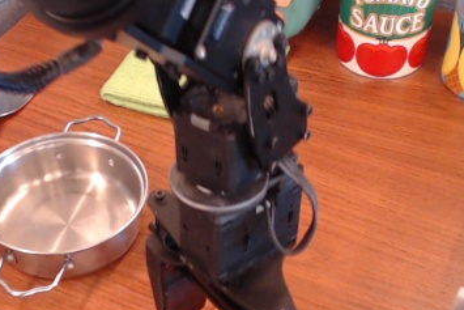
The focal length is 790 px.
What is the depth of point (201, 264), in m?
0.338
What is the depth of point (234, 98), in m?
0.297
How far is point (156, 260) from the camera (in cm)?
37.2
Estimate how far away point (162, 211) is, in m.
0.367
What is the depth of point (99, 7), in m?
0.195
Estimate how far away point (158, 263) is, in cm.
37.1
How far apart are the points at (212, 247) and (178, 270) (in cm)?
6.2
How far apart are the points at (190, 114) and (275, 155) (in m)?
0.036
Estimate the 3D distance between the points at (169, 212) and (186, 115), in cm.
8.4
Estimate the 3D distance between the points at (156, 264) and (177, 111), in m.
0.103
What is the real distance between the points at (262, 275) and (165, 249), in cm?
5.6
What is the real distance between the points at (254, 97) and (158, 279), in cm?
14.0
